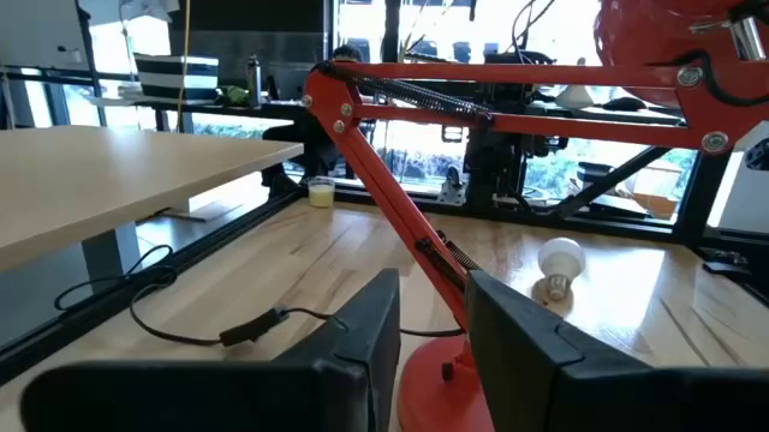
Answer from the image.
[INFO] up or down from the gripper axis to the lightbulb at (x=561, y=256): down
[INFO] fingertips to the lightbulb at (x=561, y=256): 424 millimetres
